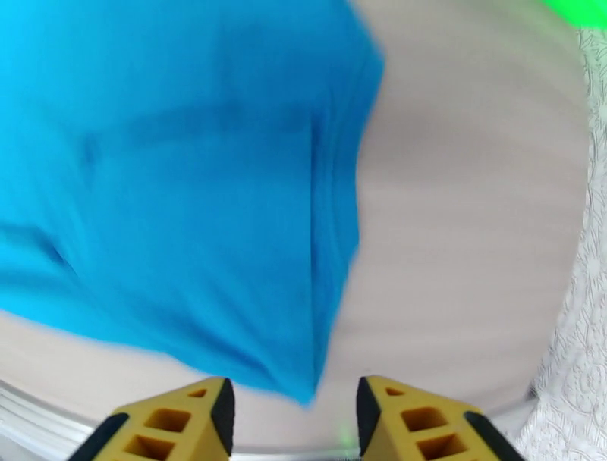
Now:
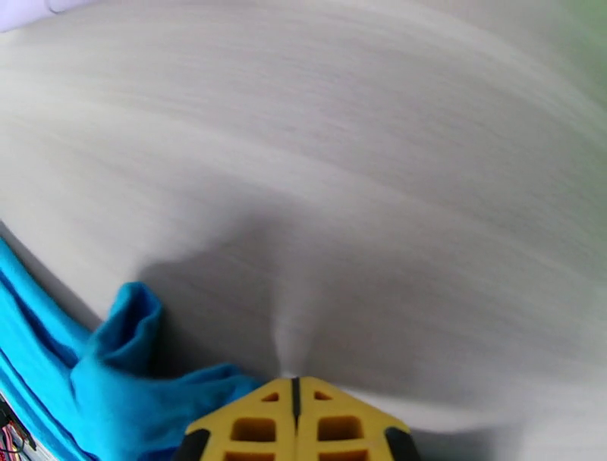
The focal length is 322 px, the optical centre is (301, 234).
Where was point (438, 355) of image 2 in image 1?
out of view
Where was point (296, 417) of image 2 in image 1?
on the gripper
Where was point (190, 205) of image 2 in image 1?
out of view
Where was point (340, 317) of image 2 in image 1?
out of view
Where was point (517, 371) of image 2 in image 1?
out of view
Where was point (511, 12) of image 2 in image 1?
out of view
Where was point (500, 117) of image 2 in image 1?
out of view
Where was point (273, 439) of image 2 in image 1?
on the gripper
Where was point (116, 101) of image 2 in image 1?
out of view
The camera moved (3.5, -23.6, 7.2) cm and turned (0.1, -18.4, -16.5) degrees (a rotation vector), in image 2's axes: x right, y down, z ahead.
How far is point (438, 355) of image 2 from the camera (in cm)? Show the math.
In image 1: out of view, so can't triangulate
Depth: about 8.3 cm
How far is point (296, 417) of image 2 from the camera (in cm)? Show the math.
In image 1: it moves with the camera, so can't triangulate
Depth: about 6.7 cm
